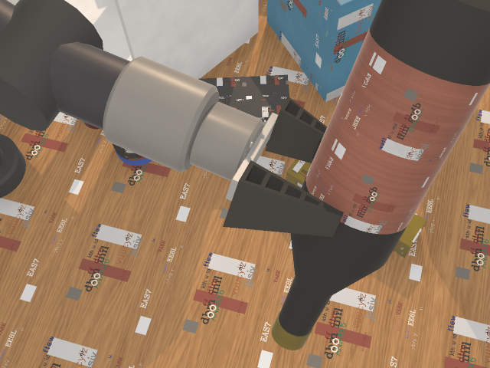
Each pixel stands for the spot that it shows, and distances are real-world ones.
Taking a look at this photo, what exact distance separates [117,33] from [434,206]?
531 mm

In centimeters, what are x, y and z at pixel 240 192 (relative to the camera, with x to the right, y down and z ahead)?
(-0.3, 0.5, 36.4)

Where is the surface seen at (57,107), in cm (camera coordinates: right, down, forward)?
(-13.1, -5.3, 42.5)

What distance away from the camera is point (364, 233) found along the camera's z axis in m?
0.386

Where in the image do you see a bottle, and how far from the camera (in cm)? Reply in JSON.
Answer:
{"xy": [387, 144], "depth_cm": 35.0}

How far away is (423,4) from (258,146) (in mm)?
150

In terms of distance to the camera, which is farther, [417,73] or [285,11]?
[285,11]

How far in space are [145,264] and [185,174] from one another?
13.6 cm

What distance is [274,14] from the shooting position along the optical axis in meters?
0.899

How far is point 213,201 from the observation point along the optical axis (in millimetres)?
805

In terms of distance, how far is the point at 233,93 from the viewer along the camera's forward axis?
0.794 m

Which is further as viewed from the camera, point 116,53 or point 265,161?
point 116,53

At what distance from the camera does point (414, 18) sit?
1.033 feet

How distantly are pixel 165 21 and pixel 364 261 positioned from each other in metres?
0.463

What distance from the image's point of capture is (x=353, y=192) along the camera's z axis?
0.373 metres

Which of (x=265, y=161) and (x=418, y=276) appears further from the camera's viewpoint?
(x=265, y=161)

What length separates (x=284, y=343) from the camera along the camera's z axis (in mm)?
487

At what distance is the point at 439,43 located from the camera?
31.3 centimetres
